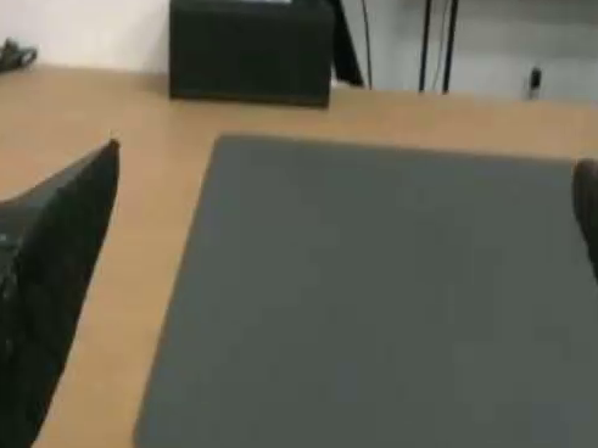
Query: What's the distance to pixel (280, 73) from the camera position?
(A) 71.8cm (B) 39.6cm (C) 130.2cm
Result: (A)
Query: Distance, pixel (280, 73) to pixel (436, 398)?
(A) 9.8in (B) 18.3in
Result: (B)
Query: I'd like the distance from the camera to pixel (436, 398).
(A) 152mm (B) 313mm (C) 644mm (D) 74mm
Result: (B)
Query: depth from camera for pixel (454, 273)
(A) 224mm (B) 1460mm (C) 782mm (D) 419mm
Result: (D)
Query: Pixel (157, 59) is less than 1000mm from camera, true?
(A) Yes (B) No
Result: (A)
